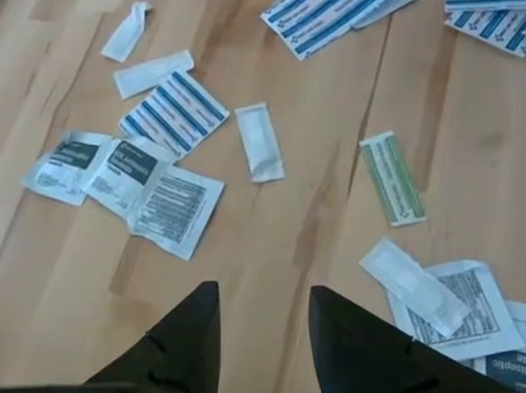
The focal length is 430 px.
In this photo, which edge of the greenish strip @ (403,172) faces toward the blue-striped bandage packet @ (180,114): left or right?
Left.
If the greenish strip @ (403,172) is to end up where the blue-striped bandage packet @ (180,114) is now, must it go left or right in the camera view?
Left.
